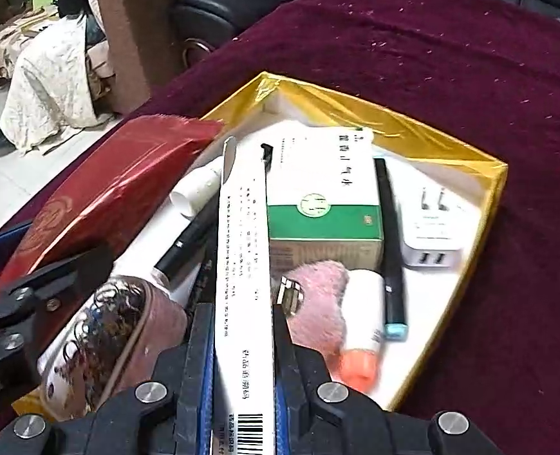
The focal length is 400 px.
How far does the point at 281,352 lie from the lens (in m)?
0.09

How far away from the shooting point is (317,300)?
21.0 centimetres

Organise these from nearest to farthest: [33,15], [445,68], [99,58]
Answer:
[445,68] → [99,58] → [33,15]

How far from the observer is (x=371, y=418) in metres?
0.07

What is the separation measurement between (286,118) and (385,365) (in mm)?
230

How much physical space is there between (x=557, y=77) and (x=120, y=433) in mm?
552

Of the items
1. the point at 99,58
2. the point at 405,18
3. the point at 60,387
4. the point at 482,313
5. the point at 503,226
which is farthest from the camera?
the point at 99,58

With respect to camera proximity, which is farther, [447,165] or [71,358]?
[447,165]

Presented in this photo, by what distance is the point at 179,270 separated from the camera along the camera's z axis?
255 mm

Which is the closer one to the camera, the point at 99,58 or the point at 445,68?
the point at 445,68

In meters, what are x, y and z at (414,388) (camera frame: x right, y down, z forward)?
(0.080, 0.093, 0.208)

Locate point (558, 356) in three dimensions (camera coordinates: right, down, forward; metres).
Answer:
(0.187, 0.085, 0.204)

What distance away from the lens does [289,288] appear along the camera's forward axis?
0.22 m

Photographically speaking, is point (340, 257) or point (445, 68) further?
point (445, 68)

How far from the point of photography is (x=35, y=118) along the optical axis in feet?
4.99

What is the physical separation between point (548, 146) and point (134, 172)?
367 mm

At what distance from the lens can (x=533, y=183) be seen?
291 mm

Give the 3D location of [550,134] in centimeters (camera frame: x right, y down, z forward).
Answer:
(27.8, -8.9, 32.5)

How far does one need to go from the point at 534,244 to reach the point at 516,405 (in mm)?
124

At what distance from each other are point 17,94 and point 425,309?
1.89m

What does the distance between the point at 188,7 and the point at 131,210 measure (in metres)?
1.32

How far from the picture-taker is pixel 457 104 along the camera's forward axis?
14.14 inches

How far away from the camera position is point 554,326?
0.711 ft
